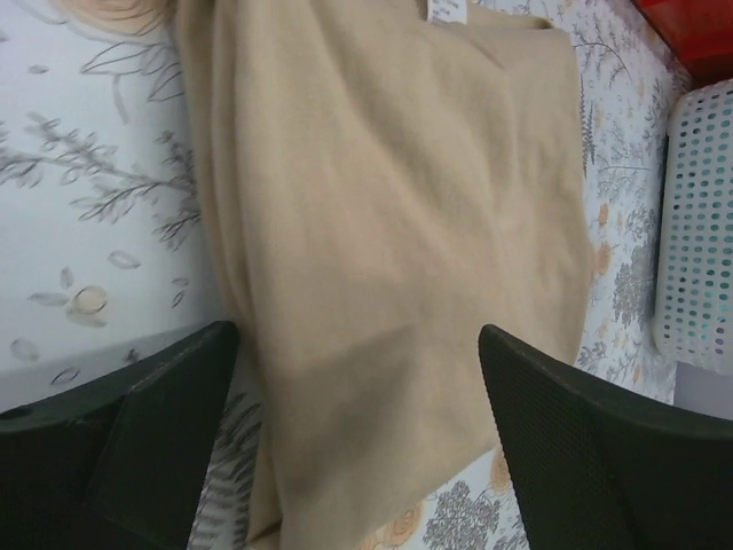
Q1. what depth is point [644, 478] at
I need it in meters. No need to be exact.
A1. 0.06 m

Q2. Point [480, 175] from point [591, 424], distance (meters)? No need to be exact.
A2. 0.13 m

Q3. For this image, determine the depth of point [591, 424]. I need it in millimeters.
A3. 77 mm

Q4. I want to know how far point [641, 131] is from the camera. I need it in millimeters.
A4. 439 mm

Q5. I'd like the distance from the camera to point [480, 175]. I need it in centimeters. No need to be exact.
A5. 18 cm

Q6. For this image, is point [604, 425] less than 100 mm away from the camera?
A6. Yep

